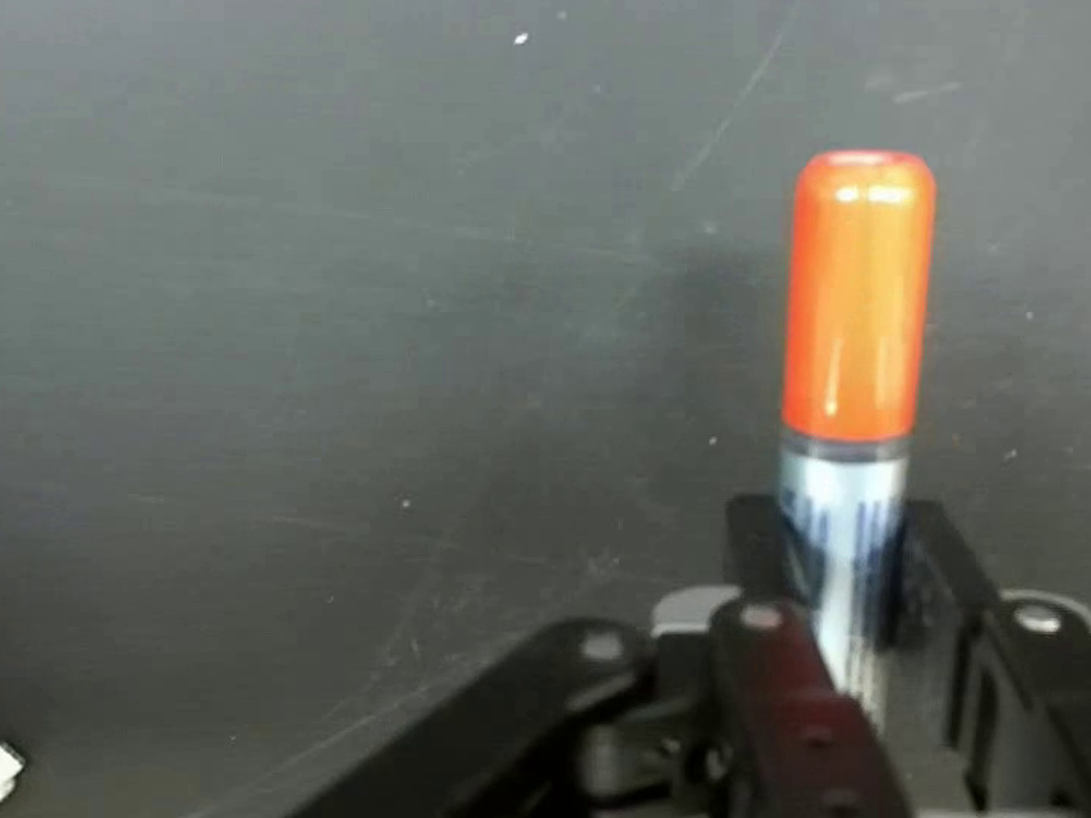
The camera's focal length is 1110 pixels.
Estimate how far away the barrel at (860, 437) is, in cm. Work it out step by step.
Actual size ≈ 1.8 cm
Edges: (783, 432), (909, 441)
Size in the image = √((909 − 783)² + (441 − 432)²) = 126 px
Depth = focal length × actual size / size in the image = 1110 × 1.8 / 126 = 15.9 cm
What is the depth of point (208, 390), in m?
0.224
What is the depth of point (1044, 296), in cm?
21.5
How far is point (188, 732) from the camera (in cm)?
25.3
